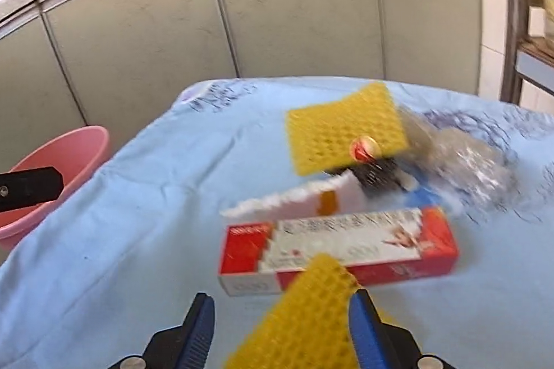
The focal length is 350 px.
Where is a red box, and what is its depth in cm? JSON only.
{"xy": [384, 247], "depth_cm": 18.4}
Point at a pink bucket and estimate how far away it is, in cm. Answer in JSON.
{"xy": [75, 153], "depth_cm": 46.9}
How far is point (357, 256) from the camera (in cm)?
18.2
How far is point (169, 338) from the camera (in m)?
0.09
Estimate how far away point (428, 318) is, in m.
0.17
